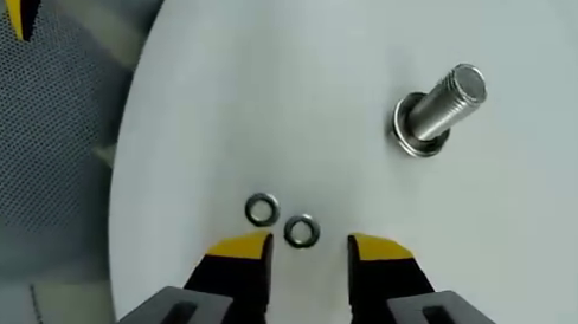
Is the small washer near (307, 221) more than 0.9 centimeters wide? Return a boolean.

true

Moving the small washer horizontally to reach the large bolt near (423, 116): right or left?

right

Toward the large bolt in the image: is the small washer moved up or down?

up

